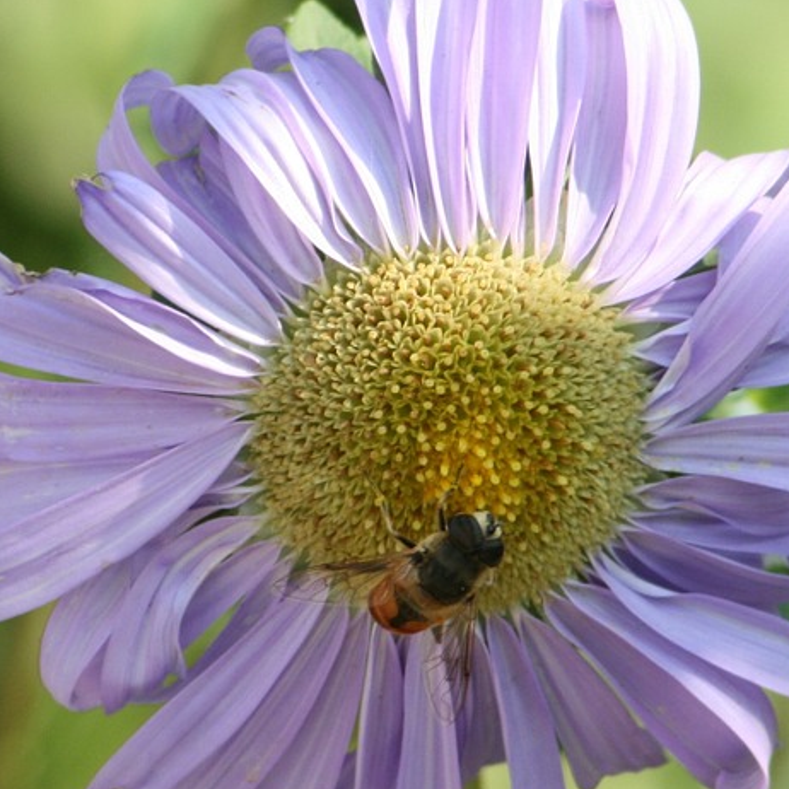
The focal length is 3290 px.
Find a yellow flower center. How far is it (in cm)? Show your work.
Position in the image: (453, 412)
Endpoints: (251, 409), (641, 417)
Size in the image = sqrt((641 - 251)^2 + (417 - 409)^2) = 390 px
True size: about 2.9 cm
Distance from the camera = focal length * true size / size in the image = 3290 * 2.9 / 390 = 24.5 cm
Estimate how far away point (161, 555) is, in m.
0.237
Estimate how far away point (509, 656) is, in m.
0.241
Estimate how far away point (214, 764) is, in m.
0.234
